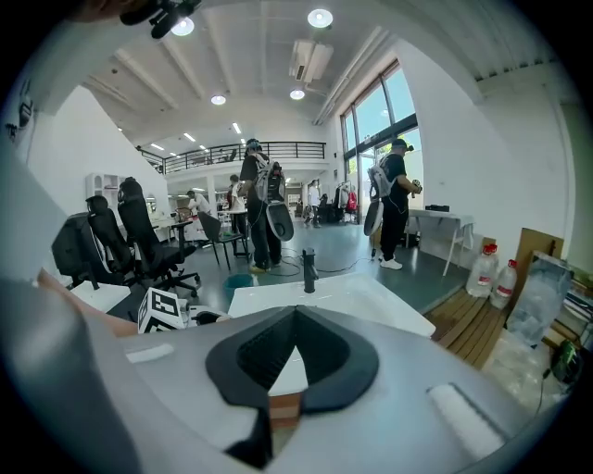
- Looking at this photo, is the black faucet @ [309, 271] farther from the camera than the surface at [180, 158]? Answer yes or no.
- No.
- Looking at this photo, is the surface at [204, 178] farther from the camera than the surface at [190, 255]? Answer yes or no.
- Yes.
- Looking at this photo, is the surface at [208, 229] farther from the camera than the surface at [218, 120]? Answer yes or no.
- No.
